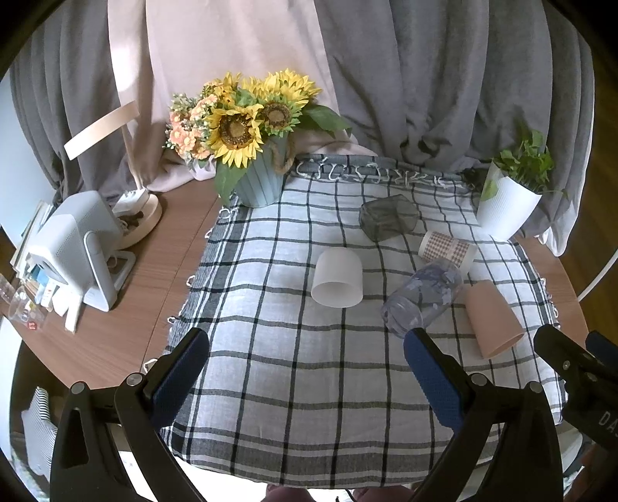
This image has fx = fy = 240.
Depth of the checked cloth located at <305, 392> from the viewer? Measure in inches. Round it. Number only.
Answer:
10
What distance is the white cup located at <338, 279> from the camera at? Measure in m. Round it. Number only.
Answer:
0.29
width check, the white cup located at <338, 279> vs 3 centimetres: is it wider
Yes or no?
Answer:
Yes.
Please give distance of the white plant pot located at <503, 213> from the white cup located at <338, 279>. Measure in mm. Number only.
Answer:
406
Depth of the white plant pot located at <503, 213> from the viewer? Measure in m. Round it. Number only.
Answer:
0.37
